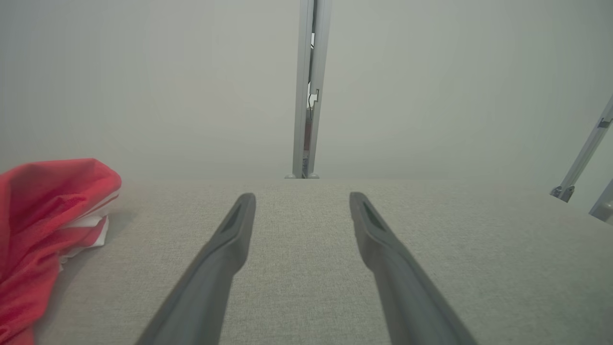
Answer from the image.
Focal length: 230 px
[request] Depth reading at the garment near (43, 225)? [centimetres] Round it.
[reply] 20
[request] Is the distance from the camera to the spot at (337, 108) smaller than the distance from the camera to the spot at (399, 166)? Write 1 for yes and 0 for no.
[reply] 1
[request] What's the distance to the spot at (274, 312) from the camera position? [centimetres] Round it.
[reply] 20
